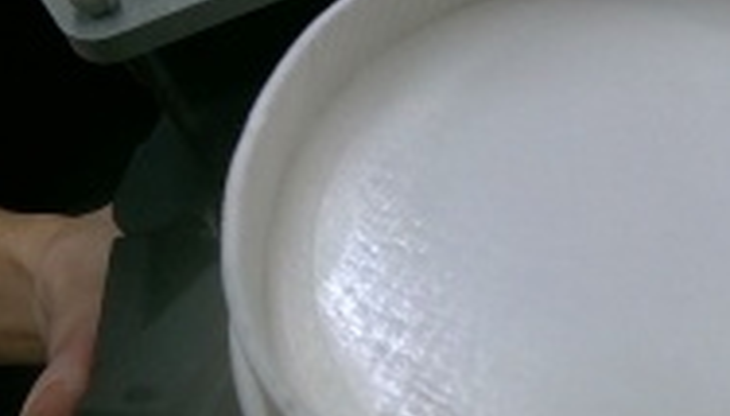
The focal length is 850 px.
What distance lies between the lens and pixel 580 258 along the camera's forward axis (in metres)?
0.066

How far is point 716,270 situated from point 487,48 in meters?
0.031

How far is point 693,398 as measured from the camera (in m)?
0.058

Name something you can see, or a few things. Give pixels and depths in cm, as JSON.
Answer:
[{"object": "cup", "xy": [669, 297], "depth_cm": 6.3}]

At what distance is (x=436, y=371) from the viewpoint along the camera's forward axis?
0.063 m

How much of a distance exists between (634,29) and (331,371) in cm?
4.4

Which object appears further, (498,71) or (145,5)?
(145,5)

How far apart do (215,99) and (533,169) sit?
83mm

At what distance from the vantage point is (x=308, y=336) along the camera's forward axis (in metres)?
0.067

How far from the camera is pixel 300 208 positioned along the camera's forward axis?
7.4cm

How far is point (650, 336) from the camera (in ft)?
0.201

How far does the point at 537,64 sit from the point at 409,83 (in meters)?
0.012

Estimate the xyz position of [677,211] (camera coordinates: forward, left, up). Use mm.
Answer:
(67, -26, 0)

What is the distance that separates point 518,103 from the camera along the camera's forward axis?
0.077m

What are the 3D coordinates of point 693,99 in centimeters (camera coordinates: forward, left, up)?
(7.4, -3.0, 1.0)

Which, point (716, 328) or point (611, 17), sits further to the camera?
point (611, 17)

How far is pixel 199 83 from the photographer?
0.142 metres

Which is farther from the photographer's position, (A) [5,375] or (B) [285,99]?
(A) [5,375]
